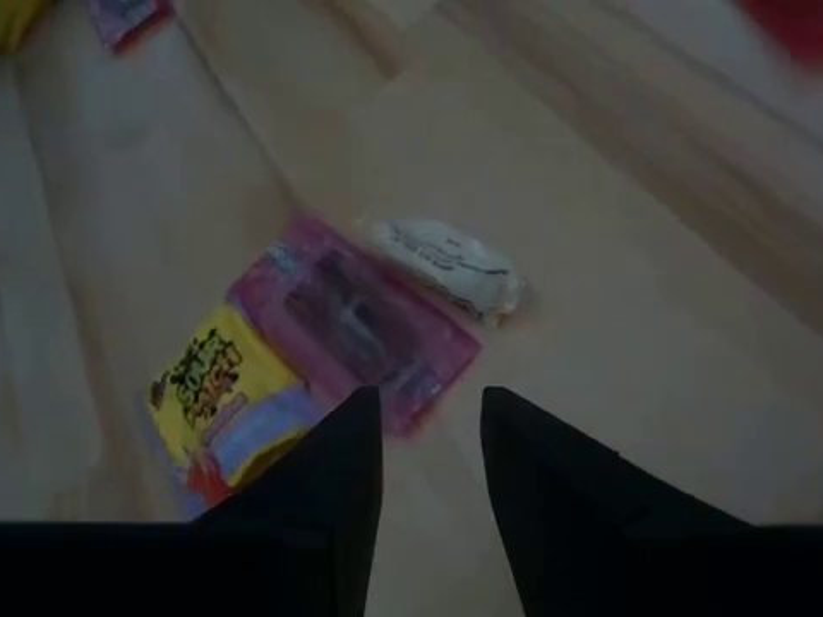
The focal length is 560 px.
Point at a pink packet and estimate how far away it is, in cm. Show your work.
Pixel: (354, 331)
Opposite edges: (306, 379), (391, 275)
Apparent size = √((391 − 306)² + (379 − 275)²) = 134 px
True size ≈ 5.5 cm
Distance from the camera = focal length × true size / apparent size = 560 × 5.5 / 134 = 23.0 cm
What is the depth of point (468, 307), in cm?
20.7
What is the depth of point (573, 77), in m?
0.24
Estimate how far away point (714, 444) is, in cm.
16.8
